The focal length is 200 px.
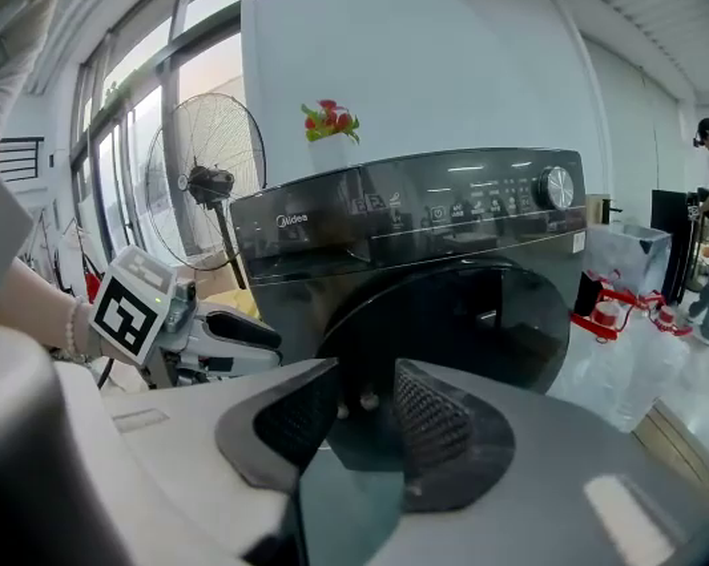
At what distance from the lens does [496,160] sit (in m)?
0.193

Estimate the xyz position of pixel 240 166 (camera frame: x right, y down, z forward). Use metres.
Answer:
(-0.512, -0.500, 0.735)

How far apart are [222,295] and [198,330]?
2.280ft

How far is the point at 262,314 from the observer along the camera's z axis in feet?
1.054

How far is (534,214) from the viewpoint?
212mm

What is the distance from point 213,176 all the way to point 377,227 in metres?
0.881

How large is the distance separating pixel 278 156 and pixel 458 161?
2.781 ft

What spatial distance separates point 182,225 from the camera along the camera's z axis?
1.266m

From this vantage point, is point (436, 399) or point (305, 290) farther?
point (305, 290)

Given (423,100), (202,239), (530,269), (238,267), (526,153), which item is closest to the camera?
(526,153)

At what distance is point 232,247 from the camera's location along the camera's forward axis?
87.3 cm

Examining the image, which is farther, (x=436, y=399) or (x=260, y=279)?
(x=260, y=279)

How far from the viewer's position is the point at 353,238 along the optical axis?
249 millimetres

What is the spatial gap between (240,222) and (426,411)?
31.1 cm

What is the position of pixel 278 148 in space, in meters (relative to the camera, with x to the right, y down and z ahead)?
(-0.350, -0.598, 0.759)

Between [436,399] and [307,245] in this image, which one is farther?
[307,245]

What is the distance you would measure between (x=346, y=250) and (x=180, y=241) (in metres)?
1.811

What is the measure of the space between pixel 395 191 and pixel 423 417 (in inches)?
8.79

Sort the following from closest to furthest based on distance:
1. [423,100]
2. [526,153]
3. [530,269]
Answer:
[526,153], [530,269], [423,100]

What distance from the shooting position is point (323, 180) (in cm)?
22.8

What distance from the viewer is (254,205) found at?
255 millimetres

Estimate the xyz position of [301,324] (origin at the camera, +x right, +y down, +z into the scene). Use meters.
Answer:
(-0.085, 0.068, 0.317)

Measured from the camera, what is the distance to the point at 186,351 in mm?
166
